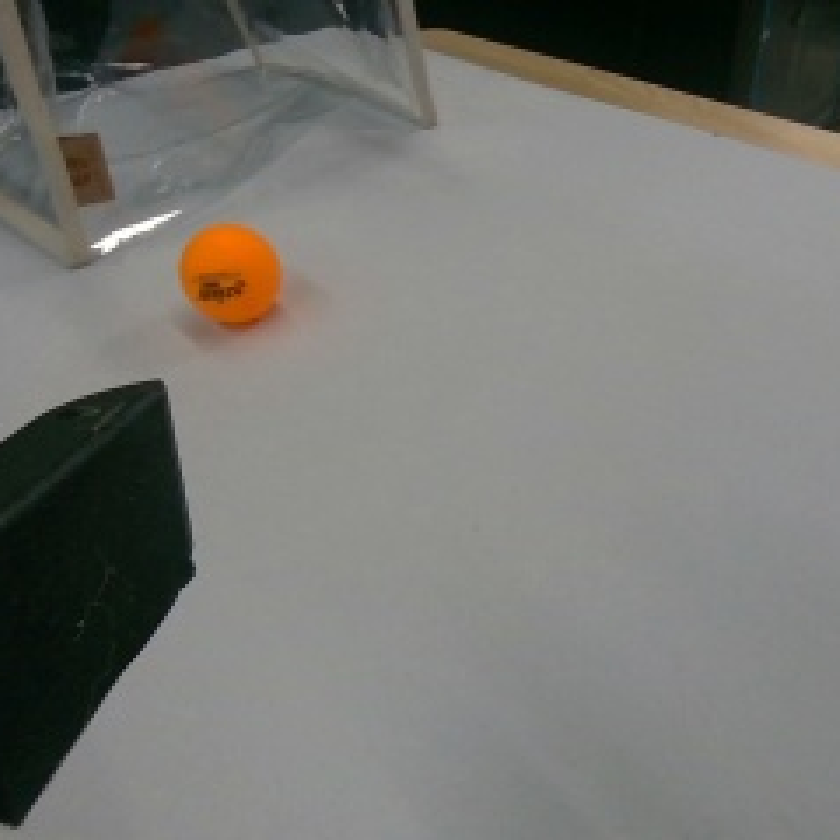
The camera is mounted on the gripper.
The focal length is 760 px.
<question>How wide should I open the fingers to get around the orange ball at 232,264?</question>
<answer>I'd put it at 3.9 cm.</answer>
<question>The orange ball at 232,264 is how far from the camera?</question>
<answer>Roughly 30.0 cm from the viewpoint.</answer>
